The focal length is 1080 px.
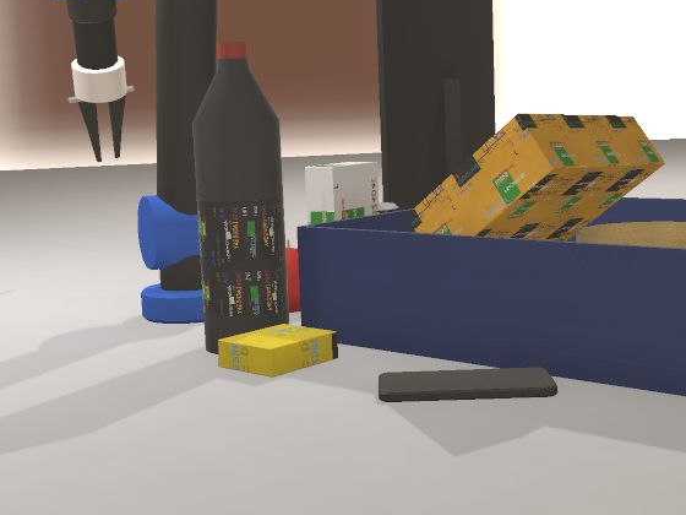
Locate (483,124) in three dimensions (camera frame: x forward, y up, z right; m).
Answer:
(1.890, 0.234, 0.247)

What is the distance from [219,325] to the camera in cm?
108.4

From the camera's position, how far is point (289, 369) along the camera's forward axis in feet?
3.290

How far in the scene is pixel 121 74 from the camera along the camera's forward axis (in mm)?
1566

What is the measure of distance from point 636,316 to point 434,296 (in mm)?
209

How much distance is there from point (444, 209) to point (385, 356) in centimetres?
15.5

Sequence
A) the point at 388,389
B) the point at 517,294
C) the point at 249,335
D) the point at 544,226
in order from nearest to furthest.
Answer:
the point at 388,389 → the point at 517,294 → the point at 249,335 → the point at 544,226

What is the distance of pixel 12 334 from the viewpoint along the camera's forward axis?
1241mm

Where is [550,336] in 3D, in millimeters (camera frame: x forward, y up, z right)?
(945, -70, 183)

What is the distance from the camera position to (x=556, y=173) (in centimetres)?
98.0

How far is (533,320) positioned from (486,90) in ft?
3.354

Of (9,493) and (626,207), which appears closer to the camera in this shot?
(9,493)

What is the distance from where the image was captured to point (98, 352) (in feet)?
3.690

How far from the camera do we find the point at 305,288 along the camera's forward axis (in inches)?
44.86

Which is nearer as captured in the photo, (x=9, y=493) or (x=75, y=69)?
(x=9, y=493)

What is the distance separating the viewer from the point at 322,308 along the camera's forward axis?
3.695 feet

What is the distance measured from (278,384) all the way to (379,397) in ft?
0.365
